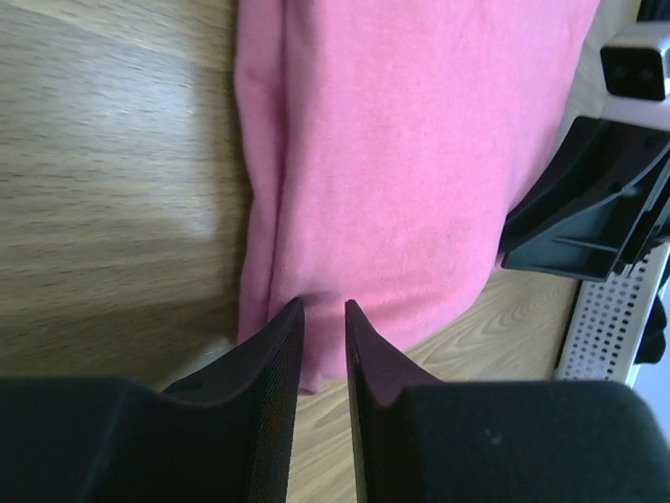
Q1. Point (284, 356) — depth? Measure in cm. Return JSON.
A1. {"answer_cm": 10.9}

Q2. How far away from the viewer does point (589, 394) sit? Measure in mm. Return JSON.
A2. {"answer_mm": 33}

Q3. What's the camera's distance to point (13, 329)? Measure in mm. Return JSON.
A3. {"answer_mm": 97}

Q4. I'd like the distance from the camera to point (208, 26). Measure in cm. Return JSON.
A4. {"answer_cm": 11.3}

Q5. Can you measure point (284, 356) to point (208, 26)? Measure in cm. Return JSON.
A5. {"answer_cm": 9.3}

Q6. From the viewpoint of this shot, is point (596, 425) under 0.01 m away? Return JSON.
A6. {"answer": false}

